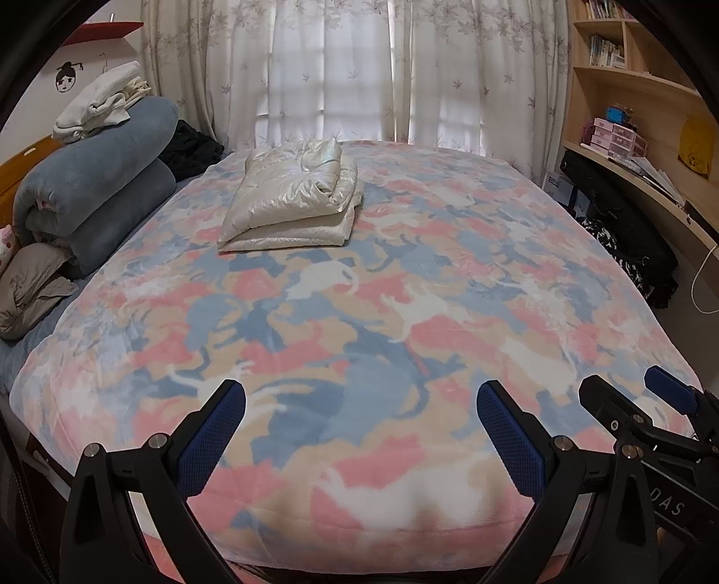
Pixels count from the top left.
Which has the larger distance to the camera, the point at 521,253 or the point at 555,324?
The point at 521,253 is further.
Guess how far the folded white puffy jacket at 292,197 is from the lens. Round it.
The folded white puffy jacket at 292,197 sits about 19 in away.
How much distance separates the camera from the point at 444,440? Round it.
Approximately 10 in.
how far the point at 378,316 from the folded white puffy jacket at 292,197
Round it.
Around 11 in, point to point.
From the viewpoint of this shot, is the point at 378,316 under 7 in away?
no
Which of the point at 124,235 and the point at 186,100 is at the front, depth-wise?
Should be the point at 124,235.
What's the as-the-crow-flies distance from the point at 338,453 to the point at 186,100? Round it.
72 in
